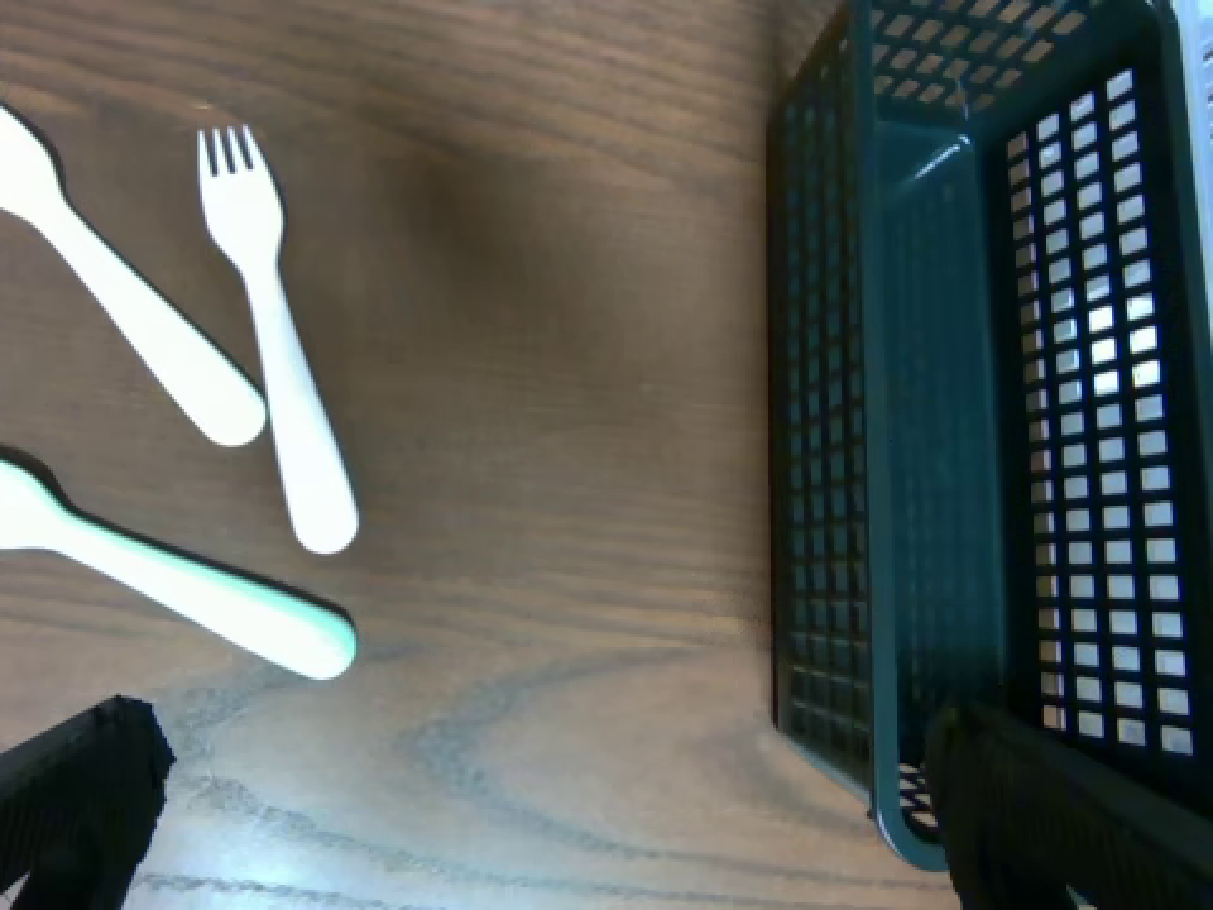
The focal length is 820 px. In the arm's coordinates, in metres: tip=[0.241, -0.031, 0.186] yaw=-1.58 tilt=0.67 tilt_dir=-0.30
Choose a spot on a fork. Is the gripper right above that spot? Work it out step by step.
Fork: at (1, 160)
Going straight down, the gripper lands at: (409, 652)
Error right in the image ≈ -0.143 m
Error up in the image ≈ 0.161 m
Image right, in the arm's axes = (cos(yaw), sin(yaw)) = (cos(-1.58), sin(-1.58)) = (-0.009, -1.000)
Image up, in the arm's axes = (-sin(yaw), cos(yaw)) = (1.000, -0.009)
Move = error right × image right + error up × image up = -0.143 × (-0.009, -1.000) + 0.161 × (1.000, -0.009) = (0.162, 0.142) m
Target = tip + move = (0.241, -0.031) + (0.162, 0.142) = (0.403, 0.111) m
Distance to move = √(0.162² + 0.142²) = 0.215 m
Lined up (within 0.02 m)? 0.215 ≥ 0.02, so no
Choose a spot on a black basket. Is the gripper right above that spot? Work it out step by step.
Black basket: at (1004, 554)
Going straight down, the gripper lands at: (409, 652)
Error right in the image ≈ 0.236 m
Error up in the image ≈ 0.039 m
Image right, in the arm's axes = (cos(yaw), sin(yaw)) = (cos(-1.58), sin(-1.58)) = (-0.009, -1.000)
Image up, in the arm's axes = (-sin(yaw), cos(yaw)) = (1.000, -0.009)
Move = error right × image right + error up × image up = 0.236 × (-0.009, -1.000) + 0.039 × (1.000, -0.009) = (0.037, -0.236) m
Target = tip + move = (0.241, -0.031) + (0.037, -0.236) = (0.278, -0.267) m
Distance to move = √(0.037² + (-0.236)²) = 0.239 m
Lined up (within 0.02 m)? 0.239 ≥ 0.02, so no
